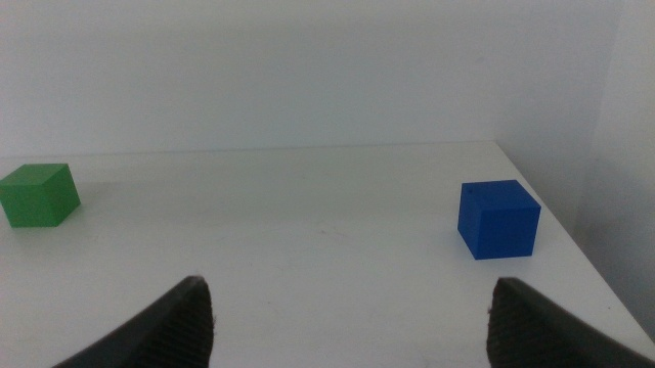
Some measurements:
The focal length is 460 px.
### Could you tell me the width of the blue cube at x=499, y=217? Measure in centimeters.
6.9 cm

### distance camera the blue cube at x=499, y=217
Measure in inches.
14.9 in

